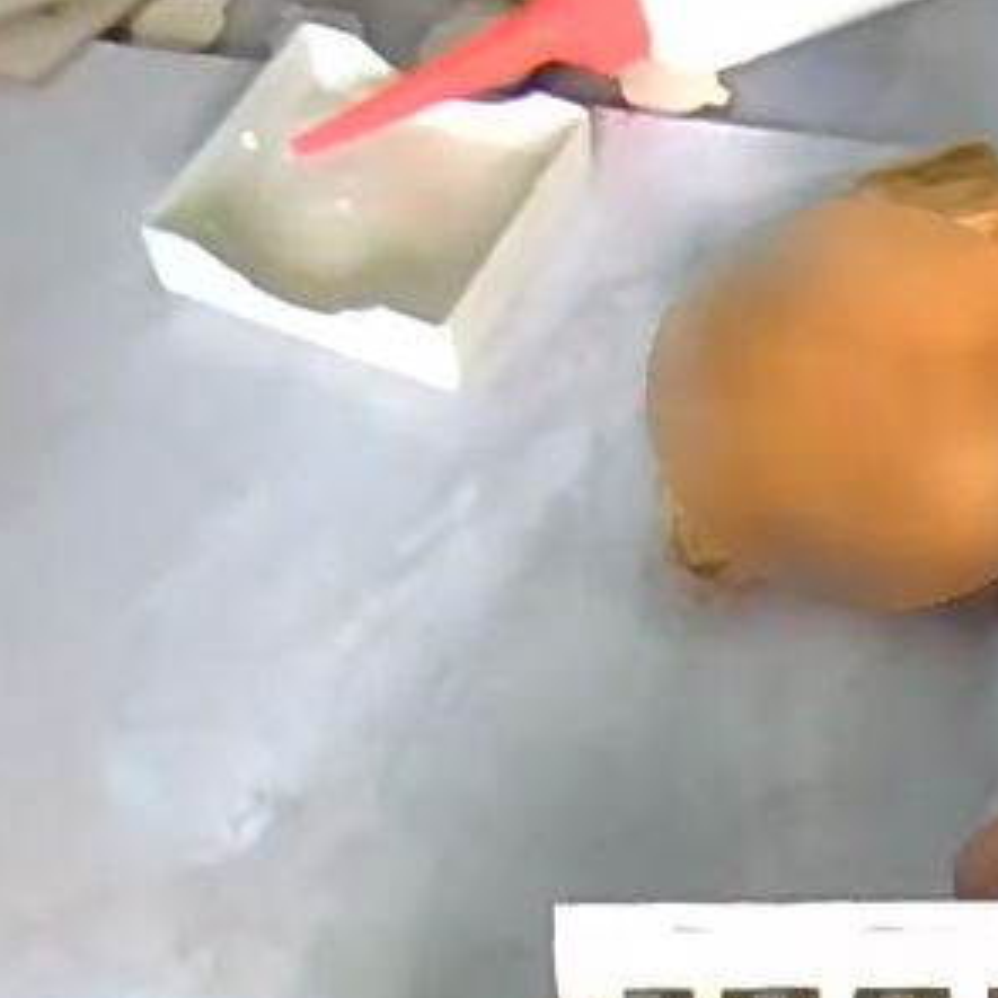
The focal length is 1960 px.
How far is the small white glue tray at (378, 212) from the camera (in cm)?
43.5
